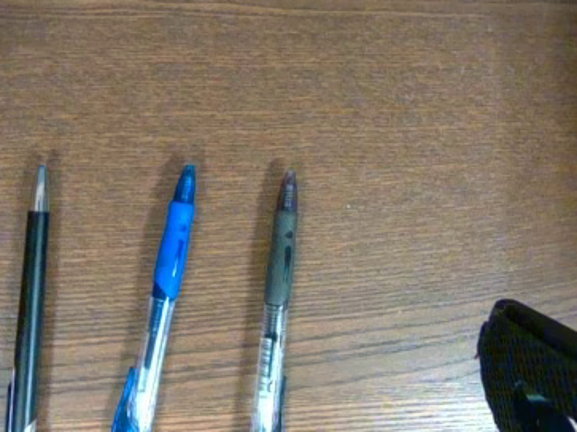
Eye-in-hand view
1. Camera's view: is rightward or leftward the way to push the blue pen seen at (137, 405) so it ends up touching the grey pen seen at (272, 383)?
Rightward.
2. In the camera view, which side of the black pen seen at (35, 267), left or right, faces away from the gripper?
Left.
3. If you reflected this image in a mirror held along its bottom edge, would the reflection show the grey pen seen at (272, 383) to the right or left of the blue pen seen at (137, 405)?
Right.
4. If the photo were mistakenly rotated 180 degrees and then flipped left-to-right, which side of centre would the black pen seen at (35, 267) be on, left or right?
Left.
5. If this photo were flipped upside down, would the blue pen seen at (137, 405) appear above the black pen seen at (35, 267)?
Yes.
